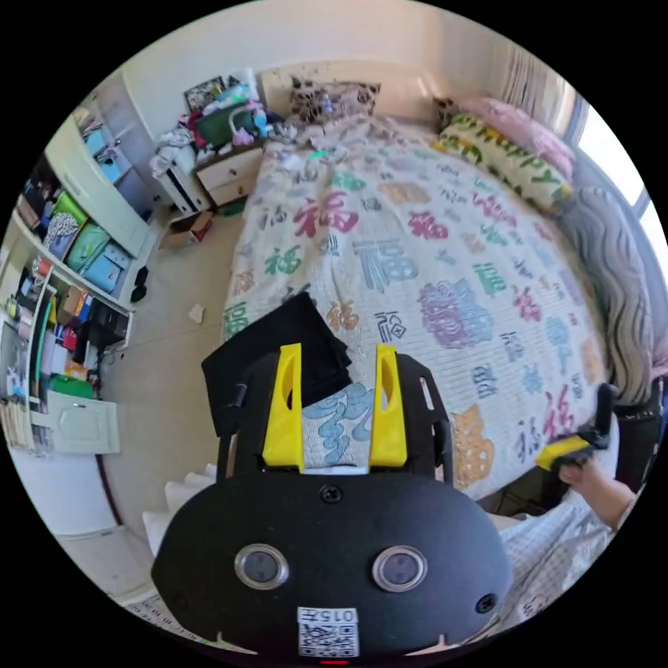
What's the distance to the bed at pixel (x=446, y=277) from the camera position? Looks like 513 mm.
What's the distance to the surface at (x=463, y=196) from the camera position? Looks like 649 mm.
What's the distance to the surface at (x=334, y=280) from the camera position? Looks like 526 mm.
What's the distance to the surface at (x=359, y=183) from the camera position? Looks like 698 mm.
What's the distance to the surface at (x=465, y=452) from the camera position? Looks like 373 mm.
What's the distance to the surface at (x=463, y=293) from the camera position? Looks like 494 mm.
